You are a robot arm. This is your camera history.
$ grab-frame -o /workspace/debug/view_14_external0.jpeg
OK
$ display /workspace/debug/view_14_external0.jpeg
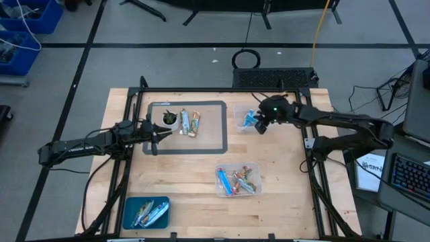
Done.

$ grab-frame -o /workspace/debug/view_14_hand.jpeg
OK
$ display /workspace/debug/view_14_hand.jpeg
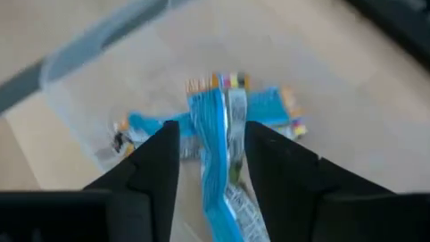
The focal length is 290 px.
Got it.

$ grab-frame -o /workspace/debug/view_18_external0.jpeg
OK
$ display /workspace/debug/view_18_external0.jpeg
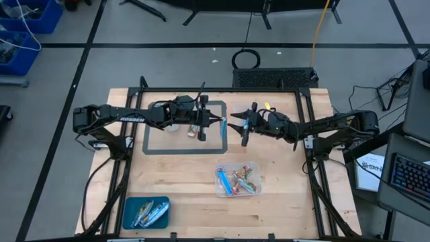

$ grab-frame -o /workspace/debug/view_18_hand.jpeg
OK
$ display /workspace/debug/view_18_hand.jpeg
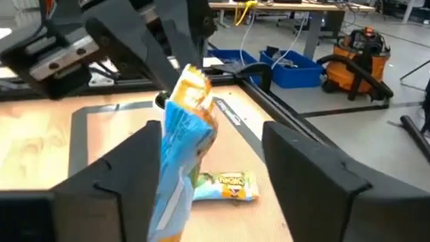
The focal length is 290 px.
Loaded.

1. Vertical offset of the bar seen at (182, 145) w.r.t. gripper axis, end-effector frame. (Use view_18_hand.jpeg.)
down: 1.1 cm
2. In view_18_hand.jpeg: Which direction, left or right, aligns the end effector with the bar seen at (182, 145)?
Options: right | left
left
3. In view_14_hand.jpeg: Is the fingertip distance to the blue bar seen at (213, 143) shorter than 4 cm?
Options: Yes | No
No
